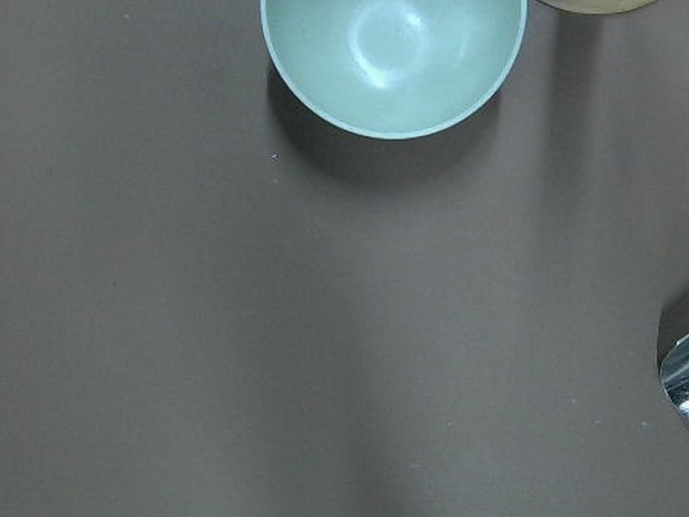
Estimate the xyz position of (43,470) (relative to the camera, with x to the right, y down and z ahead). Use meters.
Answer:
(-0.179, 0.126, 0.440)

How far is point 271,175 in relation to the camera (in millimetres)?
421

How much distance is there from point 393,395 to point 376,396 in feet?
0.033

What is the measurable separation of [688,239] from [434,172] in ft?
0.511

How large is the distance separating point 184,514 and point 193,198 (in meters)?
0.189

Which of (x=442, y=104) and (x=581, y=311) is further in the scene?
(x=581, y=311)

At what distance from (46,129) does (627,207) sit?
345 mm

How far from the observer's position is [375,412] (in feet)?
1.386

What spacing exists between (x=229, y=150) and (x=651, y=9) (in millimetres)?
261

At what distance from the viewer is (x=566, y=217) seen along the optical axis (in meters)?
0.408

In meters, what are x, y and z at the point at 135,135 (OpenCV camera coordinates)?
(-0.122, -0.072, 0.426)

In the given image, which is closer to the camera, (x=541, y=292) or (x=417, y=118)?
(x=417, y=118)

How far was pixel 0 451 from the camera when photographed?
441 millimetres

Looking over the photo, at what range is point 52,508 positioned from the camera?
44.0 centimetres

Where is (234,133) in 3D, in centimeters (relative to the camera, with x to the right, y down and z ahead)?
(-6.4, -7.3, 42.1)

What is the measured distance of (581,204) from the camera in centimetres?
40.7

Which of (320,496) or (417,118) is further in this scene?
(320,496)

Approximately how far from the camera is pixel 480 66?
1.236ft

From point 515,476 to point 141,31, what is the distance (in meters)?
0.344

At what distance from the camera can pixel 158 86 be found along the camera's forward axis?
423mm

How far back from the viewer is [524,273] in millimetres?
412
